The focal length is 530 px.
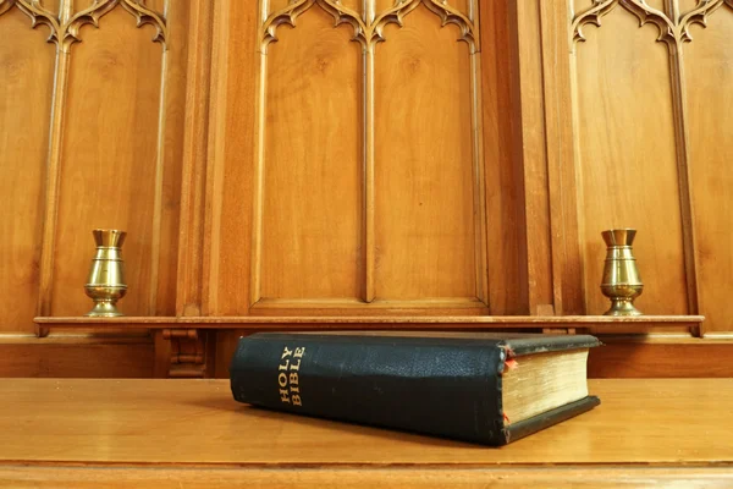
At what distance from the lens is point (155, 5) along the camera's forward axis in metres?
1.85

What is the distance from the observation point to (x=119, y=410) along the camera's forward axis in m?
0.67

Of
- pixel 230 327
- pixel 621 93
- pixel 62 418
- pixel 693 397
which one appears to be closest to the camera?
pixel 62 418

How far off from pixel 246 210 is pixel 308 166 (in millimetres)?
246

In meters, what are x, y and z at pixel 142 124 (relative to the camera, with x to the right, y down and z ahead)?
(-0.74, -0.40, 1.77)

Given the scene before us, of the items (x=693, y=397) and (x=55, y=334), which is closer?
(x=693, y=397)

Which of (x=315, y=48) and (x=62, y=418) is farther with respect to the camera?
(x=315, y=48)

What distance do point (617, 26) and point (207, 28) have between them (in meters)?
1.36

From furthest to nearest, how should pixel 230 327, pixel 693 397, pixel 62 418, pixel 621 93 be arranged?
1. pixel 621 93
2. pixel 230 327
3. pixel 693 397
4. pixel 62 418

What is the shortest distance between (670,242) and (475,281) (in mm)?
623

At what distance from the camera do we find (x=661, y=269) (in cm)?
167

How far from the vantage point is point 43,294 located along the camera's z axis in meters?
1.67

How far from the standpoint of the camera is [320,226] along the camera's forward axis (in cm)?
171

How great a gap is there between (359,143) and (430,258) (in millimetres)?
439

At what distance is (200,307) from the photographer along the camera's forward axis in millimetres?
1557

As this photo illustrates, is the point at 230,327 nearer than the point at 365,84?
Yes

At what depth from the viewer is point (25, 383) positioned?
0.99 meters

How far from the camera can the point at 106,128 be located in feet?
5.80

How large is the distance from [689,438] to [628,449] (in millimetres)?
92

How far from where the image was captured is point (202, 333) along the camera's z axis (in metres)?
1.55

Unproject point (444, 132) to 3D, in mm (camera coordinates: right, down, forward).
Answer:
(254, -366, 1744)

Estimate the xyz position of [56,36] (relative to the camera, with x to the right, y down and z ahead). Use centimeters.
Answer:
(-105, -71, 181)

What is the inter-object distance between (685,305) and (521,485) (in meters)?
1.53
